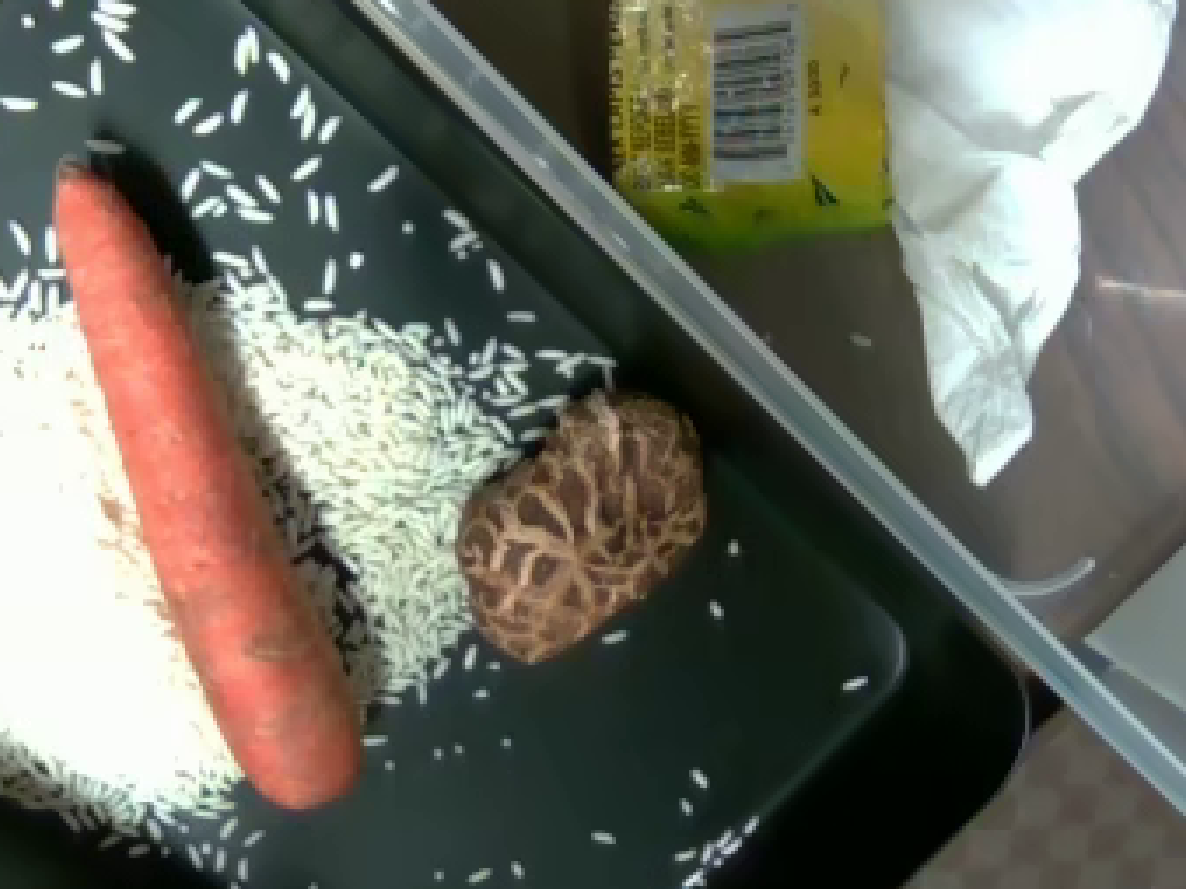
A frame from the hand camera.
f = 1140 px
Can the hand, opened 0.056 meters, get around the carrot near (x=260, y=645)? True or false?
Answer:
true
